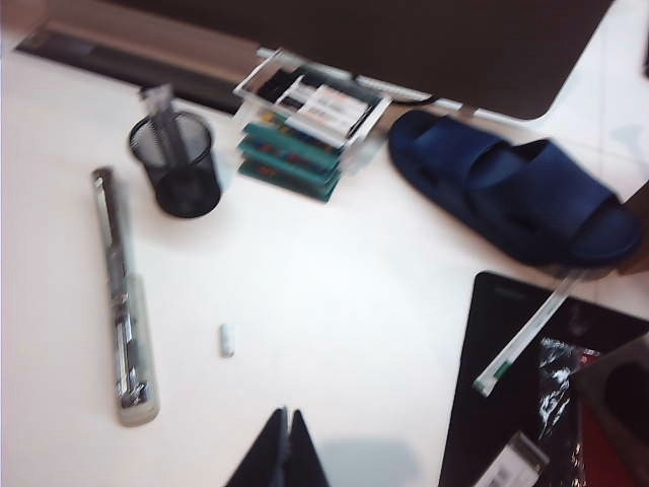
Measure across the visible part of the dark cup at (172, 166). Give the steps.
Physical size: about 7.1 cm
Edge pixels: (146, 171), (212, 160)
Size in the image = sqrt((212 - 146)^2 + (171 - 160)^2) = 67 px
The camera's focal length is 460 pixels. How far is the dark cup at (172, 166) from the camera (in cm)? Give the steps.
Distance from the camera = focal length * physical size / size in the image = 460 * 7.1 / 67 = 48.7 cm
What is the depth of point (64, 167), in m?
0.598
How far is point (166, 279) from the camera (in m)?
0.526
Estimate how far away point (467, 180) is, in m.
0.559
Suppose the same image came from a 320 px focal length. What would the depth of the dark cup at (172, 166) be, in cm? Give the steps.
Distance from the camera = focal length * physical size / size in the image = 320 * 7.1 / 67 = 33.9 cm
